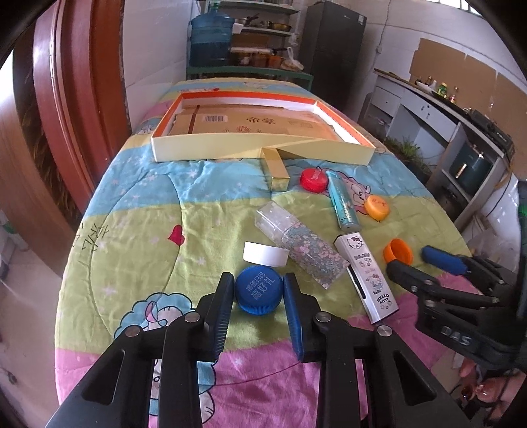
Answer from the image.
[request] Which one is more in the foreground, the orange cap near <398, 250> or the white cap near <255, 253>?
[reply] The white cap is nearer the lens.
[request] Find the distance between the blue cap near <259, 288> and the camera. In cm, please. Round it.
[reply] It's 11 centimetres away.
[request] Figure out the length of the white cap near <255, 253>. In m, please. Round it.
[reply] It comes to about 0.03 metres.
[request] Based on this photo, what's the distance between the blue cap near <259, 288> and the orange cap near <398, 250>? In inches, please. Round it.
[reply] Looks like 6 inches.
